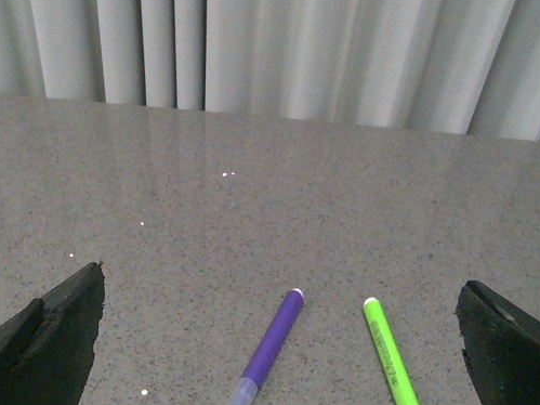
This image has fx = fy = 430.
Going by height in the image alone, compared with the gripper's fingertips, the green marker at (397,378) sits lower.
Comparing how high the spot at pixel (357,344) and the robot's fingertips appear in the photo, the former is lower.
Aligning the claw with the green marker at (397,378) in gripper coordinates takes 10.6 cm right and 20.6 cm down.
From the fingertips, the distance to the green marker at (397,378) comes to 26.3 cm.
